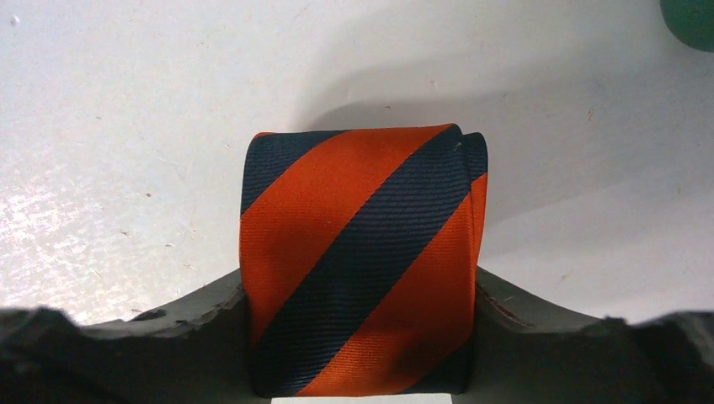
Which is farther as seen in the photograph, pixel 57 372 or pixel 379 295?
pixel 379 295

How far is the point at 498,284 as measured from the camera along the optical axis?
95mm

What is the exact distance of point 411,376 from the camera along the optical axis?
9.6 cm

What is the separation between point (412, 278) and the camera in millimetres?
91

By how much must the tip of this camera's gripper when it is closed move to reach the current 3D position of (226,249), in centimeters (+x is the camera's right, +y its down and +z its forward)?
(-5.6, 0.2, 0.4)

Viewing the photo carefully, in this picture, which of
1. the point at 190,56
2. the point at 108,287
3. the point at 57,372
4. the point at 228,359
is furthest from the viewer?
the point at 108,287

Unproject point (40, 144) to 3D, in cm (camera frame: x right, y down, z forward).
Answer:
(-12.4, -2.2, 13.9)

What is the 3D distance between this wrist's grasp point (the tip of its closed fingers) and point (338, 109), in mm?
55

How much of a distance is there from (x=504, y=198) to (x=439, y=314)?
0.079m

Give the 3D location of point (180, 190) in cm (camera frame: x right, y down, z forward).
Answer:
(-7.3, -0.5, 14.6)

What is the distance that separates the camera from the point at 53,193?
144 mm

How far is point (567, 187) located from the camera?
15.3 centimetres

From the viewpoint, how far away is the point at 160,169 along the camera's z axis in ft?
0.470

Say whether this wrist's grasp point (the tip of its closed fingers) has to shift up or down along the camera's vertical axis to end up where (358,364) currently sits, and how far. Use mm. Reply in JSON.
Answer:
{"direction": "down", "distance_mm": 24}

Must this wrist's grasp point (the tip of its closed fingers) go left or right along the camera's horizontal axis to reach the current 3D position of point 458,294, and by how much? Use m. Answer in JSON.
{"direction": "right", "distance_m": 0.026}

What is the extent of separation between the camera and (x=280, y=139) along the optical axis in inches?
4.14

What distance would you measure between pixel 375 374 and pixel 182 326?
5.2 centimetres

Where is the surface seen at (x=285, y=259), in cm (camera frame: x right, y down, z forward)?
(-1.9, 1.5, 9.3)

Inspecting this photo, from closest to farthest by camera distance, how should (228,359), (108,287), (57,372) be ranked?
1. (57,372)
2. (228,359)
3. (108,287)

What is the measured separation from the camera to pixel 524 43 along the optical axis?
0.137m

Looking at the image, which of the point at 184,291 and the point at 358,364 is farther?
the point at 184,291

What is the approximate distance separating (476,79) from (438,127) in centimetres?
4.9

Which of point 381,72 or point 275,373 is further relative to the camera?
point 381,72

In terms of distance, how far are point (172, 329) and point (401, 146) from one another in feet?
0.226

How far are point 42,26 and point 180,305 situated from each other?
12.2 cm

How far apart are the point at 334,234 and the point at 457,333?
0.040 meters

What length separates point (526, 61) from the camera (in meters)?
0.139
